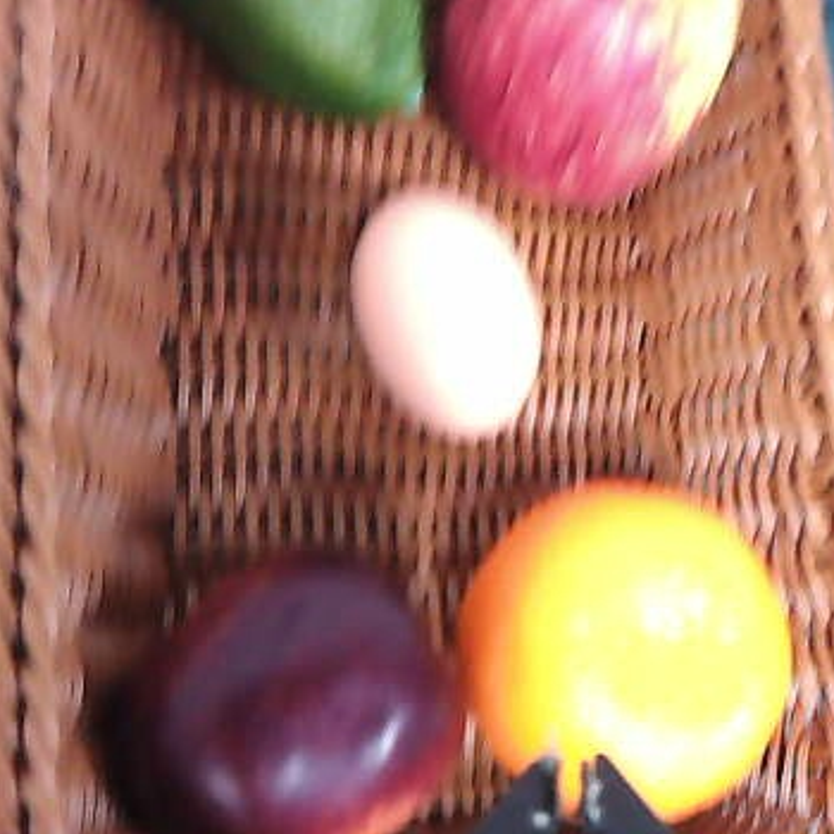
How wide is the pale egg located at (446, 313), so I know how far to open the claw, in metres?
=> 0.043
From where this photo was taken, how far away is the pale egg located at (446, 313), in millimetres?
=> 249
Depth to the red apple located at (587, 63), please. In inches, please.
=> 9.8
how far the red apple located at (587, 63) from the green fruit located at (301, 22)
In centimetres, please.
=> 6.5
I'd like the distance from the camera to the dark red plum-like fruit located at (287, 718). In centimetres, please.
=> 20.0
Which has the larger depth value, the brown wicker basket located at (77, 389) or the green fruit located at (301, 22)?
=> green fruit
